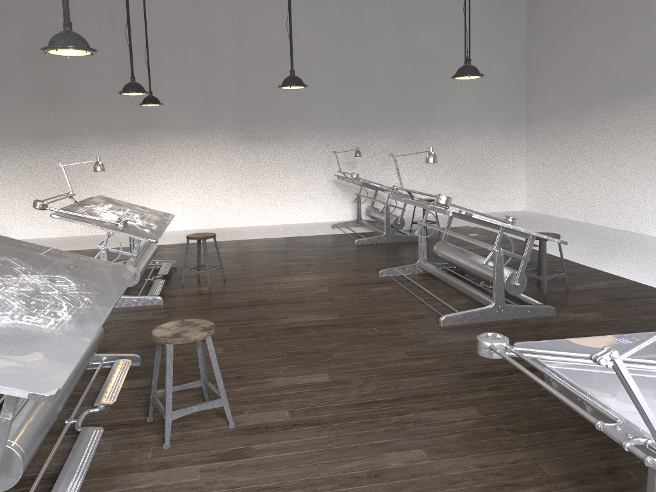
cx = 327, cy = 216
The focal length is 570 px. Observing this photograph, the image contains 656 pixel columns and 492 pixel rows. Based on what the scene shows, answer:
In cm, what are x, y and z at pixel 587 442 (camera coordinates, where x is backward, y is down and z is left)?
(-266, 106, -122)

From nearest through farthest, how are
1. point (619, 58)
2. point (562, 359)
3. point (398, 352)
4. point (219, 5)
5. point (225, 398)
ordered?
1. point (562, 359)
2. point (225, 398)
3. point (398, 352)
4. point (619, 58)
5. point (219, 5)

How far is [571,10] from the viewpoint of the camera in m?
9.57

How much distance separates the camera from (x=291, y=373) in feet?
11.7

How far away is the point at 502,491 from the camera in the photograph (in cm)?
231

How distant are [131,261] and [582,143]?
24.8 feet

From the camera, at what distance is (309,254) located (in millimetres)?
7523

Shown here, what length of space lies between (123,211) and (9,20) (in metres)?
5.36

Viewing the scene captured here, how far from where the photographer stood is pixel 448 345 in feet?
13.1

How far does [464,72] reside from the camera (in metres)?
5.29

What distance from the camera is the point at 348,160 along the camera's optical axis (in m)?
10.6

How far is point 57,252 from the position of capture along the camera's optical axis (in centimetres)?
369

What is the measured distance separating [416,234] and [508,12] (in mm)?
6790

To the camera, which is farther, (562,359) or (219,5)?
(219,5)

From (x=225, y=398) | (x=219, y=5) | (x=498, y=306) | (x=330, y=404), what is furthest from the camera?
(x=219, y=5)

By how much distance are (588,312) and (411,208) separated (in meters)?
6.42

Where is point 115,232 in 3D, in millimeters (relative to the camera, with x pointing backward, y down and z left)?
(-4981, 139, 1864)

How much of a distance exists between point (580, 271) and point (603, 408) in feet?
16.8

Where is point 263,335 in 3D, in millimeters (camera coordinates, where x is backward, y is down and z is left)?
(-4324, 907, 491)

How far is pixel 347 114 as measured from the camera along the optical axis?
10.5m

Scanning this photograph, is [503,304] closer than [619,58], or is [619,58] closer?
[503,304]

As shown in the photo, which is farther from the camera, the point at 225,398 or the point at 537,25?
the point at 537,25

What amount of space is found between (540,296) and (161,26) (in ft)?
25.3
